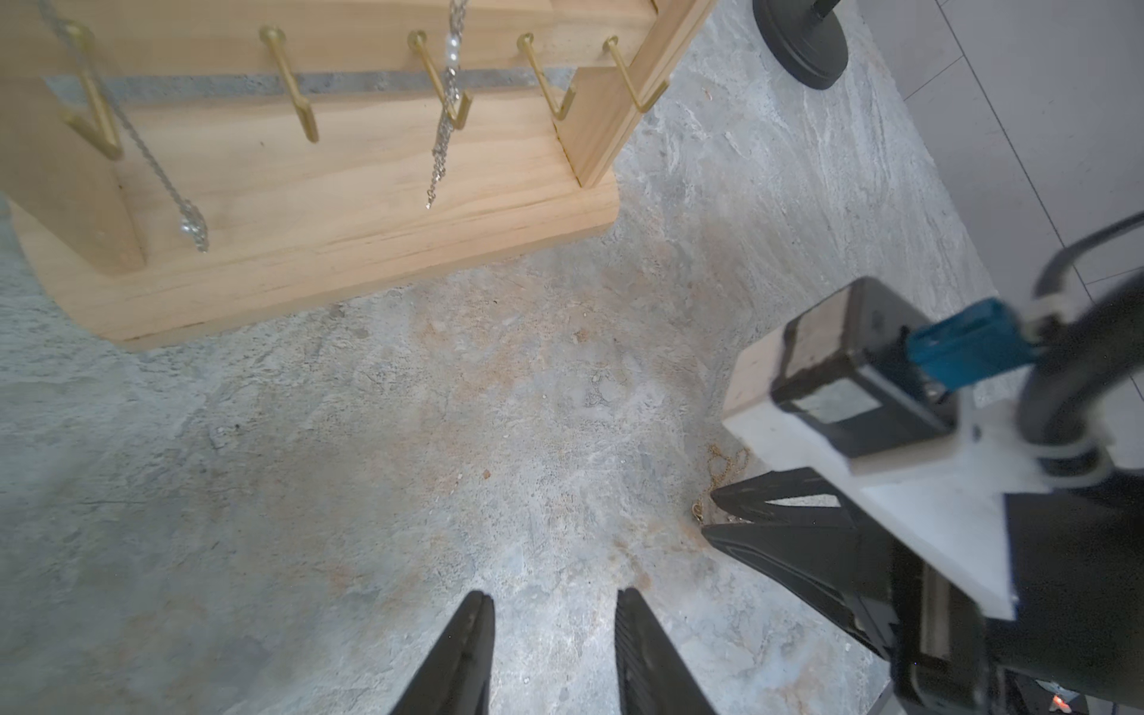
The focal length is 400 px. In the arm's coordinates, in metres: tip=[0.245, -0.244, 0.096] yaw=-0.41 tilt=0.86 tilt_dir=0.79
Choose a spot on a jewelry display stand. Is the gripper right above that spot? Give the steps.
Jewelry display stand: at (307, 197)
Spot straight below the gripper: (477, 562)
Offset right in the picture ~ -0.084 m
Offset up in the picture ~ 0.139 m
Picture right, in the arm's axes = (cos(yaw), sin(yaw)) = (cos(-0.41), sin(-0.41)) = (0.917, -0.399)
Picture up, in the arm's axes = (-sin(yaw), cos(yaw)) = (0.399, 0.917)
Move = offset right * picture right + offset up * picture up = -0.084 * (0.917, -0.399) + 0.139 * (0.399, 0.917) = (-0.022, 0.161) m
Target = tip + move = (0.245, -0.244) + (-0.022, 0.161) = (0.223, -0.083) m
Distance to move = sqrt((-0.022)**2 + 0.161**2) = 0.162 m
Lined up (within 0.02 m)? 0.162 >= 0.02, so no
